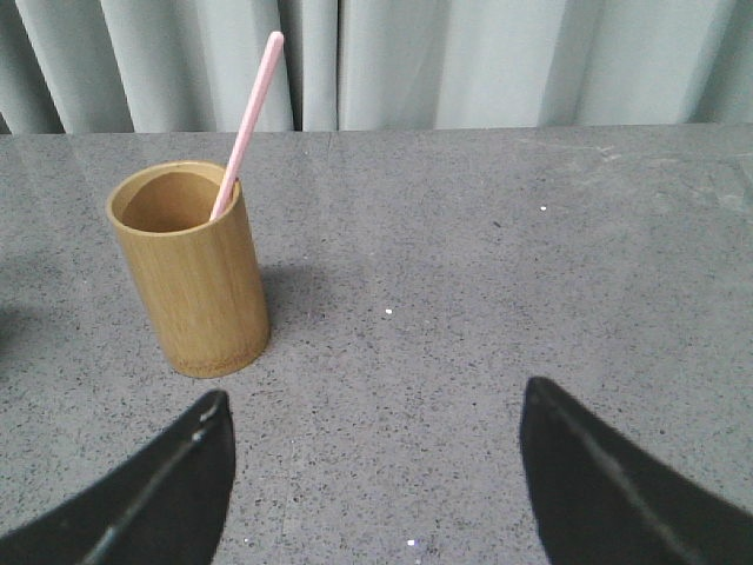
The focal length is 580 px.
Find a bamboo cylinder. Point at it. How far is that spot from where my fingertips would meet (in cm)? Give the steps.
Where the fingertips would meet: pixel (387, 427), depth ≈ 11.7 cm
Bamboo cylinder: pixel (192, 264), depth ≈ 33.9 cm
Forward = object depth - fingertip depth = 33.9 - 11.7 = 22.2 cm
Right of the fingertips ≈ -10.8 cm
Down from the fingertips ≈ -3.5 cm
Straight-line distance = sqrt(forward^2 + right^2 + down^2) = sqrt(22.2^2 + (-10.8)^2 + (-3.5)^2) = 24.9 cm
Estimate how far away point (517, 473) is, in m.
0.353
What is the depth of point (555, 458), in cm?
9.6
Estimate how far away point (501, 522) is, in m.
0.331
